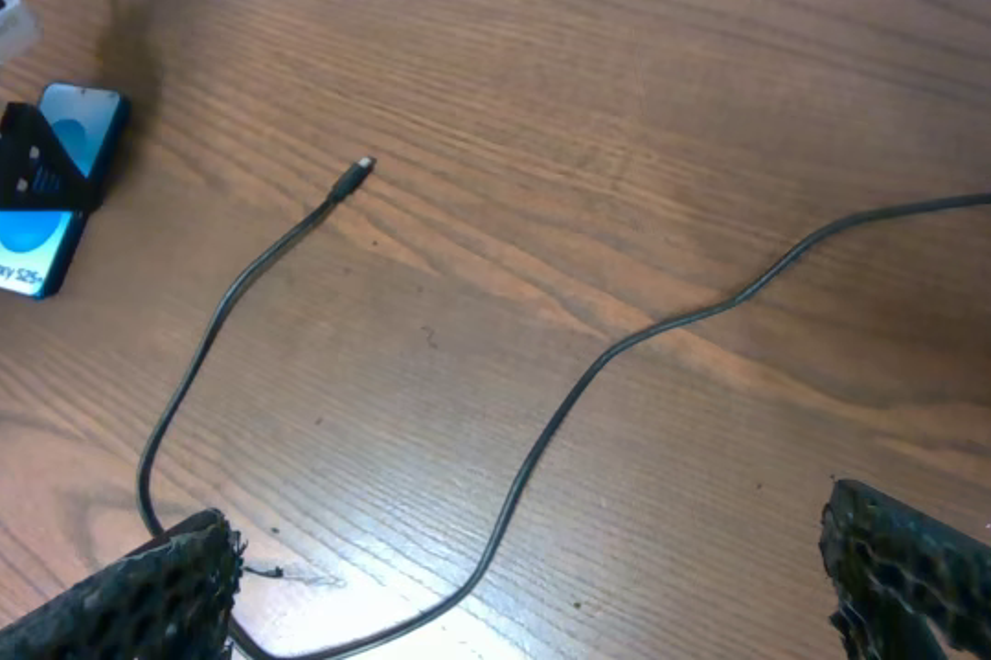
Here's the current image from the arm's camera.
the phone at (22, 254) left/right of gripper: Left.
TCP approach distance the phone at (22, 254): 12 inches.
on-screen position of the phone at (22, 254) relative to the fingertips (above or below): Above.
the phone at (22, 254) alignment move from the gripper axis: 13 inches left, 2 inches down.
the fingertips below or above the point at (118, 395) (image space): Below.
